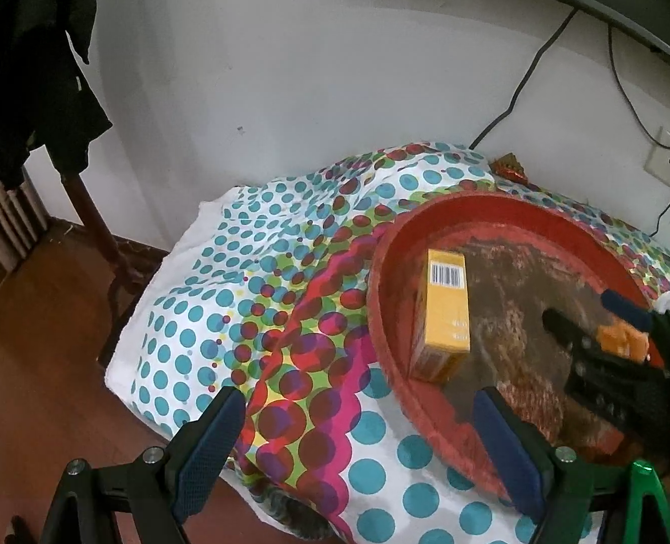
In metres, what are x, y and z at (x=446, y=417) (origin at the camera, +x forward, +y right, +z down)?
(0.175, 0.072, 0.094)

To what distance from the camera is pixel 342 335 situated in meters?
0.242

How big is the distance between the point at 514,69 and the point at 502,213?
0.242m

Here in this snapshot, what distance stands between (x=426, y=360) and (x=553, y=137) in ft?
1.387

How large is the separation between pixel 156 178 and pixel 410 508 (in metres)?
0.973

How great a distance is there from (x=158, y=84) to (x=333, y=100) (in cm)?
45.2

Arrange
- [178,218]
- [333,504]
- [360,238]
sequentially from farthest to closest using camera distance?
[178,218] → [360,238] → [333,504]

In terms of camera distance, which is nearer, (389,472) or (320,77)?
(389,472)

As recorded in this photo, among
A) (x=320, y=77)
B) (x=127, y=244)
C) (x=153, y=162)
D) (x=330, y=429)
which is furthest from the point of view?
(x=127, y=244)

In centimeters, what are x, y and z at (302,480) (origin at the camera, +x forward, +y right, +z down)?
(16.8, -2.4, 13.4)

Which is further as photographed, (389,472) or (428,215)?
(428,215)

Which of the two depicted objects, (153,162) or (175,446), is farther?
(153,162)

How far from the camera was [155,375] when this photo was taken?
344mm

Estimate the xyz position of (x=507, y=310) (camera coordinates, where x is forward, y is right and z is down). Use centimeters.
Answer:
(23.2, 14.6, 3.0)

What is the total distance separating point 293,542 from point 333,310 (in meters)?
0.683

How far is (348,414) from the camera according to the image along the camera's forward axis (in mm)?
198

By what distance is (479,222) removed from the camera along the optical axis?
299 millimetres

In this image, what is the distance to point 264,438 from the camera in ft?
0.615

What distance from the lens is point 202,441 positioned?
7.3 cm

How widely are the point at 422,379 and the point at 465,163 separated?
32.6cm

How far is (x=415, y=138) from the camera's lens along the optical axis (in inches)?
18.36

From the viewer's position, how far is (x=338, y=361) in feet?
0.748

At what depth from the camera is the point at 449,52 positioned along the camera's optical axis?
34.2 centimetres
